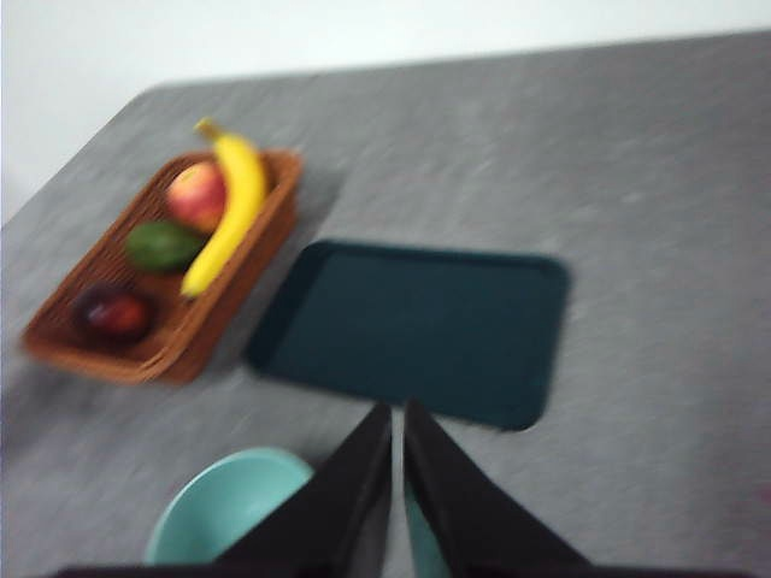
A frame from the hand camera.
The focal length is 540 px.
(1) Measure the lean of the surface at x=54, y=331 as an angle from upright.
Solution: 22 deg.
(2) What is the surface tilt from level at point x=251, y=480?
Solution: 71 deg.
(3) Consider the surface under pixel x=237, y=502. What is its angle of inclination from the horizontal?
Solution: 58 deg.
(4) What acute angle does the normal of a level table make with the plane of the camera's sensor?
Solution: 47 deg.
